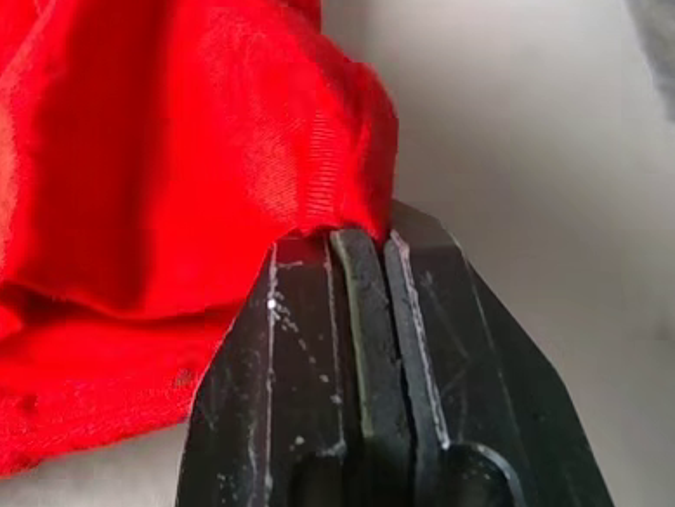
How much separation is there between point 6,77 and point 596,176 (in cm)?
12.4

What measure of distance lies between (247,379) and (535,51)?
13.5cm

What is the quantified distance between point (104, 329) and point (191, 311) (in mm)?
15

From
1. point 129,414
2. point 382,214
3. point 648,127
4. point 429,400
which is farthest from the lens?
point 648,127

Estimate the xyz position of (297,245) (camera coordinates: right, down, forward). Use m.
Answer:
(-0.005, -0.001, 0.079)

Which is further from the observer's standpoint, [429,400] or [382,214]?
[382,214]

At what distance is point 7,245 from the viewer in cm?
10.5

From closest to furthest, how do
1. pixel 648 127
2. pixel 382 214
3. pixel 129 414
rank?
pixel 382 214, pixel 129 414, pixel 648 127

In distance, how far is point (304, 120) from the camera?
0.100 metres

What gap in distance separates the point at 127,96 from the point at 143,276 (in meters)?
0.039

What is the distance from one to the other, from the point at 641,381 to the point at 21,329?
0.111 m

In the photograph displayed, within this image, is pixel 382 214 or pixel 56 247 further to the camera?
pixel 56 247

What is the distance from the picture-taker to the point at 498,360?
2.55 inches

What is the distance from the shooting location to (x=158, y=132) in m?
0.128

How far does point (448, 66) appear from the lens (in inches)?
6.56

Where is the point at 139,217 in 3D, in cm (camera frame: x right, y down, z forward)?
(-3.5, -0.6, 11.9)

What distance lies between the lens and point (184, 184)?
12.1 centimetres

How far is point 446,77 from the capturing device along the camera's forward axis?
16.5 centimetres

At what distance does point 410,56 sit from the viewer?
6.61 inches

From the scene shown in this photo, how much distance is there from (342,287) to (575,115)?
0.357ft

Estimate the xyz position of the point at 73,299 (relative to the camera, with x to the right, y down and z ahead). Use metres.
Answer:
(-0.042, 0.007, 0.107)

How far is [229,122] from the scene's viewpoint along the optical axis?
0.387 feet

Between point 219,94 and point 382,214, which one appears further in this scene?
point 219,94
